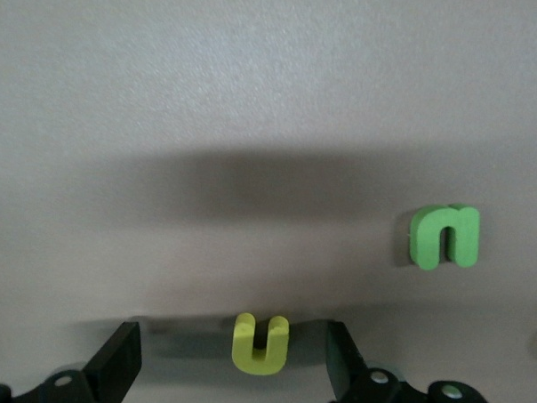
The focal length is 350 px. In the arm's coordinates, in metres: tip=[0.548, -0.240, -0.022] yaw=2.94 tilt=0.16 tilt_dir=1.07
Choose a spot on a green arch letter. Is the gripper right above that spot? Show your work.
Green arch letter: pixel (460, 219)
Spot straight below the gripper: (233, 331)
Offset right in the picture ≈ 0.091 m
Offset up in the picture ≈ 0.061 m
Picture right, in the arm's axes = (cos(yaw), sin(yaw)) = (cos(2.94), sin(2.94)) = (-0.980, 0.200)
Picture up, in the arm's axes = (-sin(yaw), cos(yaw)) = (-0.200, -0.980)
Move = offset right * picture right + offset up * picture up = 0.091 * (-0.980, 0.200) + 0.061 * (-0.200, -0.980) = (-0.101, -0.042) m
New position = tip + move = (0.548, -0.240) + (-0.101, -0.042) = (0.447, -0.282) m
Length of the move = sqrt((-0.101)^2 + (-0.042)^2) = 0.109 m
Lined up (within 0.02 m)? 0.109 >= 0.02, so no
